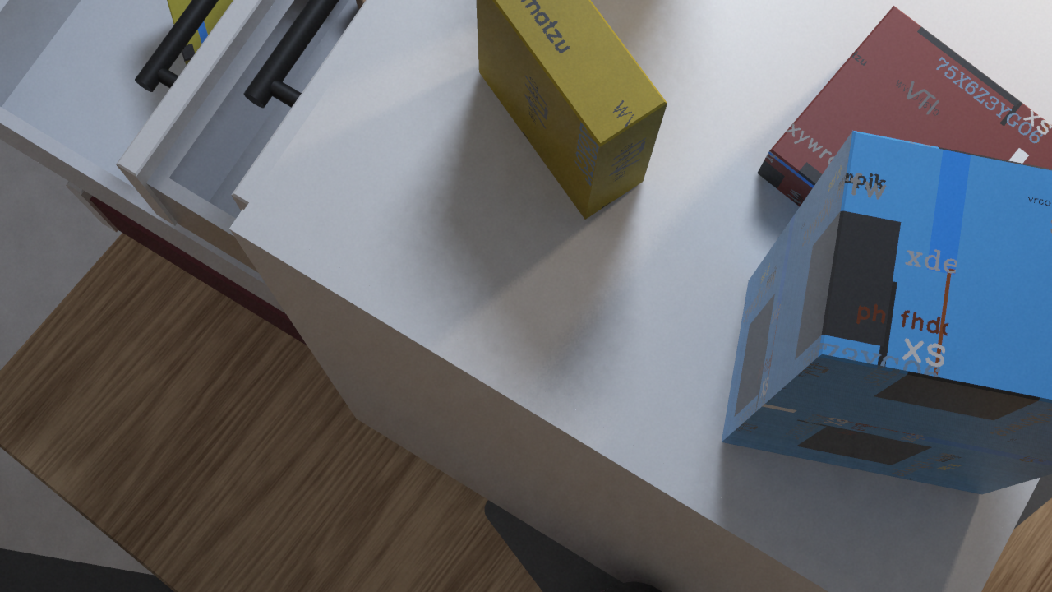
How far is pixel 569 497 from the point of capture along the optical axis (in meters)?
0.729

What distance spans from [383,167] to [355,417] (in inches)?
19.58

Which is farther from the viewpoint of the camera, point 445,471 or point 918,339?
point 445,471

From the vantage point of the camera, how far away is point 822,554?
1.744 ft

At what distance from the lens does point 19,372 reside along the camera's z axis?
1048 mm

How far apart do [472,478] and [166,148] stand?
0.348 m

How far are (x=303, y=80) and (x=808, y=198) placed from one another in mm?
405

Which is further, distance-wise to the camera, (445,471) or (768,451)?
(445,471)

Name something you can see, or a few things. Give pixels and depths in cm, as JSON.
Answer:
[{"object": "box", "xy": [571, 94], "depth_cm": 48.0}]

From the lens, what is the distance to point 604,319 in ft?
1.809

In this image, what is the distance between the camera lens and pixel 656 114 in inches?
19.10

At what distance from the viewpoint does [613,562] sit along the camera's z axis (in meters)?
0.918

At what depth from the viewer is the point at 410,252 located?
1.826 ft

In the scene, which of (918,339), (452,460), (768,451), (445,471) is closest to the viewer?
(918,339)

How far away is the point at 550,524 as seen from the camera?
92.5cm

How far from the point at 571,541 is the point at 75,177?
1.303ft

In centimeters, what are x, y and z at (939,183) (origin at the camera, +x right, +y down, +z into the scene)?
(11.3, -3.1, 38.6)

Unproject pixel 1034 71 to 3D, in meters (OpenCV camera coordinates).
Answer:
(0.209, -0.092, 0.579)
